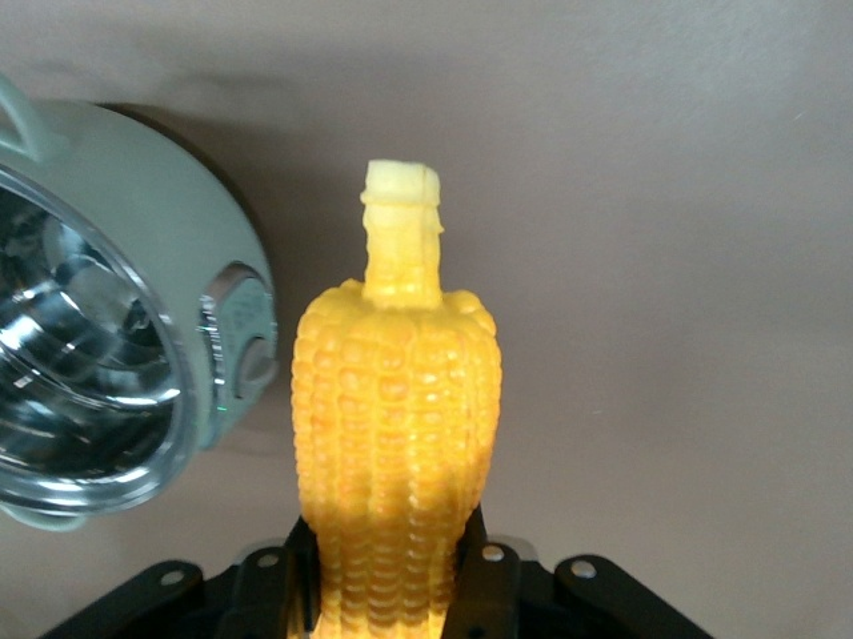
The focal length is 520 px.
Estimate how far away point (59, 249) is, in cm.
35.9
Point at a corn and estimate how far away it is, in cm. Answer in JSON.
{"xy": [397, 356], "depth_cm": 10.7}
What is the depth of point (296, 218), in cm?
36.8
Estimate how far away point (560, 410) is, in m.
0.421
